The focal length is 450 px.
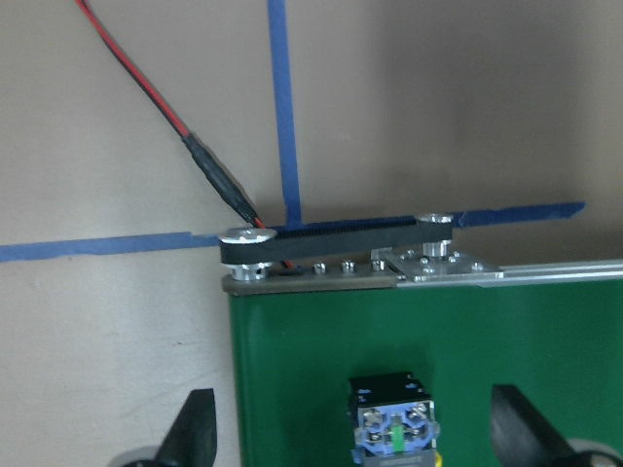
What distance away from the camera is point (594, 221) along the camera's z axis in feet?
0.960

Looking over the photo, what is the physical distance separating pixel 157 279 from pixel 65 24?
5.95 inches

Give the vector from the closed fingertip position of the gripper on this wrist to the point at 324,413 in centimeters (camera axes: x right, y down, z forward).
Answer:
(-0.7, 3.0, 6.1)

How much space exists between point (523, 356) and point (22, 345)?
288mm

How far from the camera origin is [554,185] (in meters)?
0.286

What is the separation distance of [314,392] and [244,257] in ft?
0.247

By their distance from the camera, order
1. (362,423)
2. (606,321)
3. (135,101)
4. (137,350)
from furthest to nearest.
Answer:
(137,350) > (135,101) > (606,321) > (362,423)

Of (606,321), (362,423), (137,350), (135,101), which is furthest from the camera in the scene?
(137,350)

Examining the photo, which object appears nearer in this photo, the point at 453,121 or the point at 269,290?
the point at 269,290

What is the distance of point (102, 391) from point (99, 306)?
0.183 feet

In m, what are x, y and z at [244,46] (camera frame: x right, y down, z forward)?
(-0.039, -0.107, 0.256)

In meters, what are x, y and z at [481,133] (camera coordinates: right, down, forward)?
(0.103, -0.062, 0.277)

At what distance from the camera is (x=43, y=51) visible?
0.813 feet

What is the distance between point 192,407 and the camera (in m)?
0.132

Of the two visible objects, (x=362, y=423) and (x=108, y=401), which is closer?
(x=362, y=423)

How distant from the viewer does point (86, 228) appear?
26.7 centimetres

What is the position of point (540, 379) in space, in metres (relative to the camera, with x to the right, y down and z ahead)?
(0.115, 0.074, 0.230)

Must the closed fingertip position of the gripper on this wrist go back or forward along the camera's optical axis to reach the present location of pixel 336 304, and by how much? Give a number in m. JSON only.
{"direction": "forward", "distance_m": 0.052}

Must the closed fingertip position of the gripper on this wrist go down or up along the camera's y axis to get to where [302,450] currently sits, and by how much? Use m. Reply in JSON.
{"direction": "down", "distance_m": 0.049}

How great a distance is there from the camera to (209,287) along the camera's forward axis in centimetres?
27.9

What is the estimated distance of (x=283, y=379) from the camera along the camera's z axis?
217 mm

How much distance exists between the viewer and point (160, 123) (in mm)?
260

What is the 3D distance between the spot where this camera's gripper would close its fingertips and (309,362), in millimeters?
58

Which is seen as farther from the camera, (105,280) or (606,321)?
(105,280)

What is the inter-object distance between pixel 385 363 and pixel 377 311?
0.027m

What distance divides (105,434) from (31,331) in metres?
0.081

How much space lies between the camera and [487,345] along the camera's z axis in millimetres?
223
